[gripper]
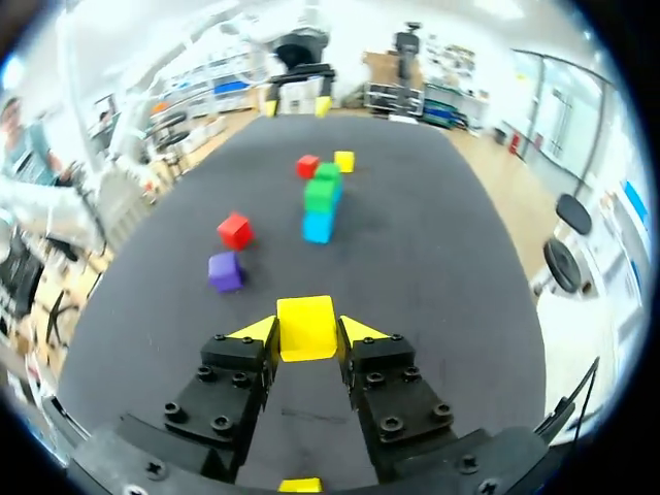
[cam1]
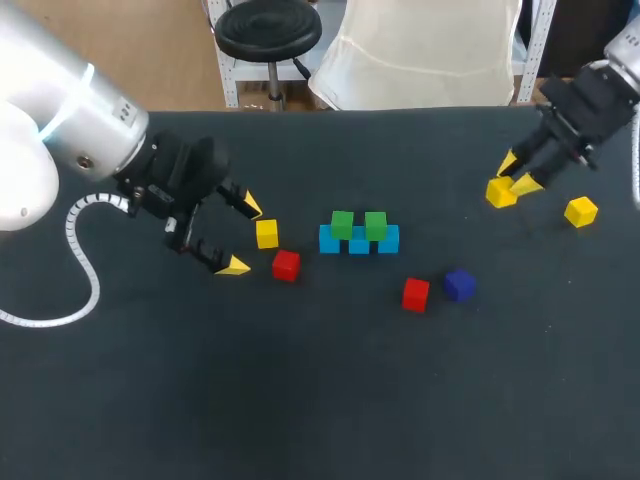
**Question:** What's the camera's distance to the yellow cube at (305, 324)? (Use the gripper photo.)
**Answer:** 10.1 centimetres

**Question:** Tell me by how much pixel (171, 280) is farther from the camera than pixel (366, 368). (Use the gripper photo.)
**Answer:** 17.3 centimetres

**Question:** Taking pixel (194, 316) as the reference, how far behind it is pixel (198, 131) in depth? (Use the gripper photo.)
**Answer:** 228.6 centimetres

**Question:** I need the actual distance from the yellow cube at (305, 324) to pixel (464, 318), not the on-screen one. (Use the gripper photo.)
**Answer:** 19.8 centimetres

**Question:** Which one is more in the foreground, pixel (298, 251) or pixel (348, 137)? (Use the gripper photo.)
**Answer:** Pixel (298, 251)

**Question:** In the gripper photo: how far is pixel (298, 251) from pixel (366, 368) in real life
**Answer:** 20.7 centimetres

